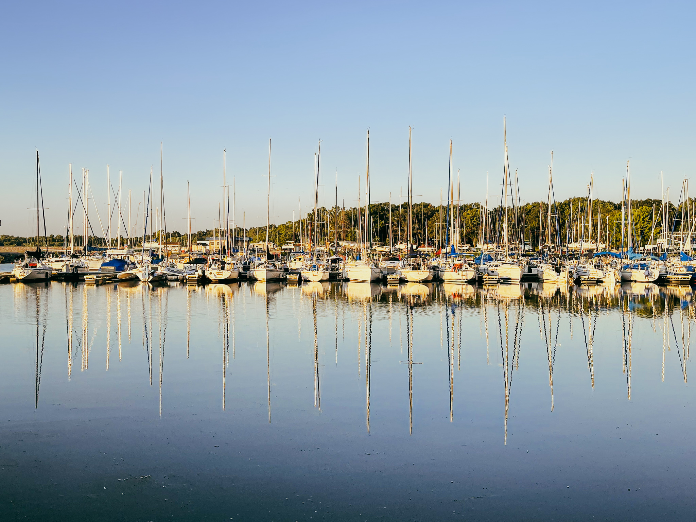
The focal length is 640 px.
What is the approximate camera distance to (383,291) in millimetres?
51844

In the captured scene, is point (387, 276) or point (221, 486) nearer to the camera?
point (221, 486)

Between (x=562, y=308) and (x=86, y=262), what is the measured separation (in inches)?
2105

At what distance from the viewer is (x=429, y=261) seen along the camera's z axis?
222ft

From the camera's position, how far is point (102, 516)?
30.9 ft

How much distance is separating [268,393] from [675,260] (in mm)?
56248

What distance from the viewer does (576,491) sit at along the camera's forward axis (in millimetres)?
10344

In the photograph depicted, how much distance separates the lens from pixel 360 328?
2942cm

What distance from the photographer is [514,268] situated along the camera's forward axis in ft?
188

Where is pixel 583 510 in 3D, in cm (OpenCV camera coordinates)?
(352, 374, 959)

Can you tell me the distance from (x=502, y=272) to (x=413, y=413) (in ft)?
147

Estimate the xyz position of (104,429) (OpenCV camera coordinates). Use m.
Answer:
(-5.21, 3.61, 13.74)

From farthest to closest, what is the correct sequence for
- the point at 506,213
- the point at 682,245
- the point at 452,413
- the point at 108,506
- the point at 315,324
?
the point at 682,245, the point at 506,213, the point at 315,324, the point at 452,413, the point at 108,506

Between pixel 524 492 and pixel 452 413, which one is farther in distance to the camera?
pixel 452 413

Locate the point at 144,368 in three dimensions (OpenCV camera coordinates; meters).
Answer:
(-6.46, 3.41, 20.33)

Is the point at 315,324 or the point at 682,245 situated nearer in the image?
the point at 315,324

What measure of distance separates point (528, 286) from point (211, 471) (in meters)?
49.5

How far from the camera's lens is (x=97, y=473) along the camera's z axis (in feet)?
36.4

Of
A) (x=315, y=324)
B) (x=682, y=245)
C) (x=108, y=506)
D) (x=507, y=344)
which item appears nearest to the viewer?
(x=108, y=506)

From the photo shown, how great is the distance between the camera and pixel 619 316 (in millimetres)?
34000

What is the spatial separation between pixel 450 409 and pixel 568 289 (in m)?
40.5

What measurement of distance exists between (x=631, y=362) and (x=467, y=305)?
18930 millimetres

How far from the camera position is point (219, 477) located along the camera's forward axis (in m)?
10.9
